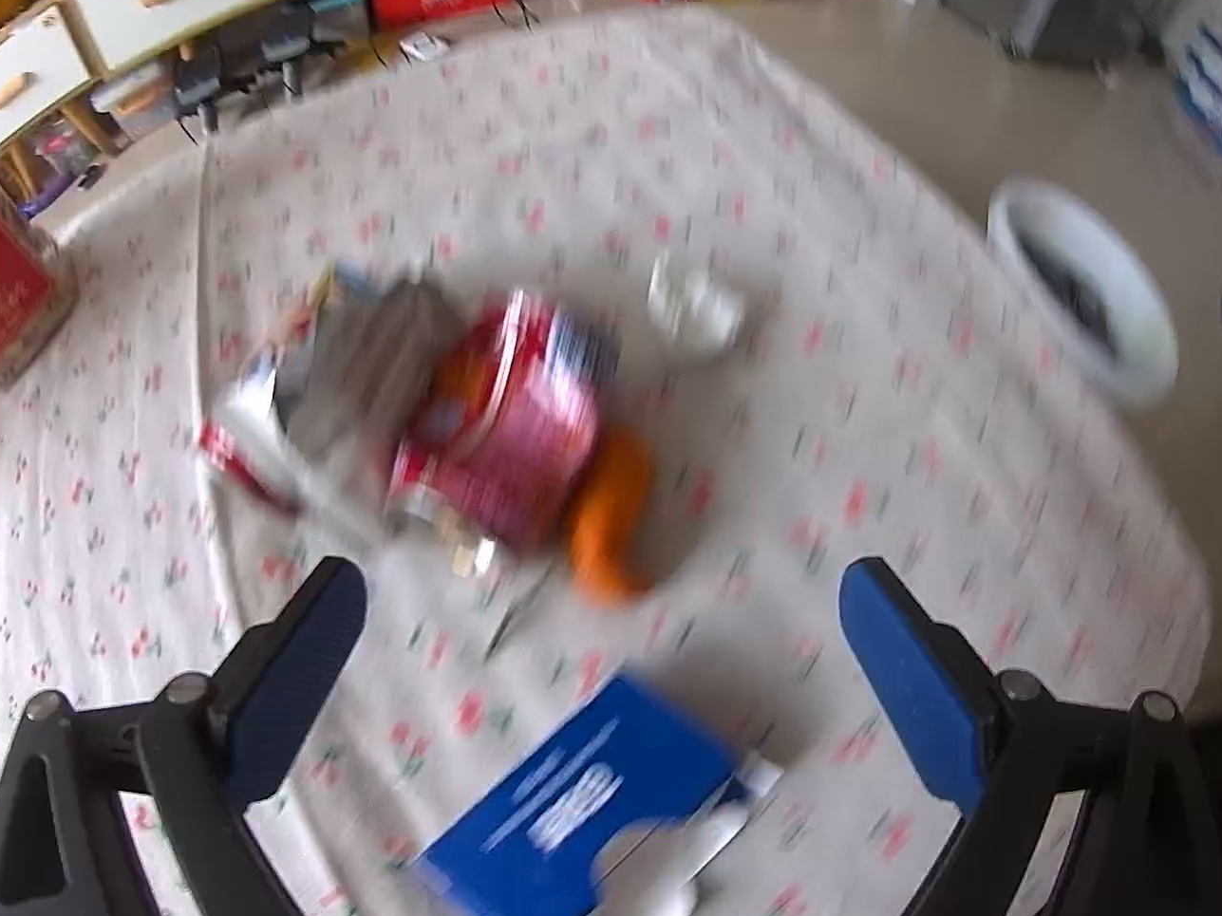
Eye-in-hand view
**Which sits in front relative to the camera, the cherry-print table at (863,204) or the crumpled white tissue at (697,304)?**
crumpled white tissue

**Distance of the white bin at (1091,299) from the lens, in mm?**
352

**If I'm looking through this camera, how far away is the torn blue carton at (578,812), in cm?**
13.8

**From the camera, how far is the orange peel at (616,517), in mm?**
178

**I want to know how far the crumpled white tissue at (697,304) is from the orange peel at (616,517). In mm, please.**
95

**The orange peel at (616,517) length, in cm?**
6.1

